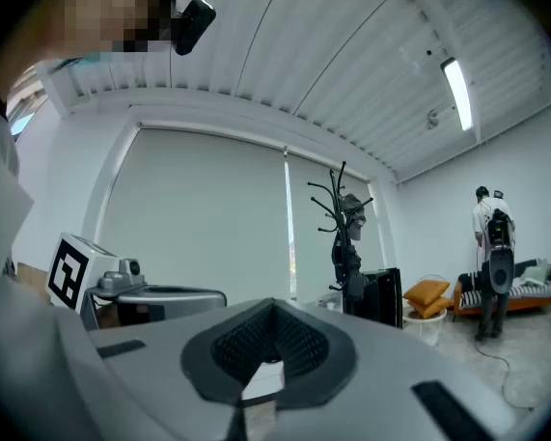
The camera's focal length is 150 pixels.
What depth would a depth sensor at the camera report for the point at (219, 231)?
[A] 1.66 meters [B] 1.15 meters
B
The point at (192, 131) is further than the point at (381, 275) by how much?
[A] 2.13 meters [B] 0.32 meters [C] 1.13 meters [D] 0.60 meters
B
Is the camera closer to the point at (168, 252) than to the point at (294, 293)?
[A] Yes [B] No
A
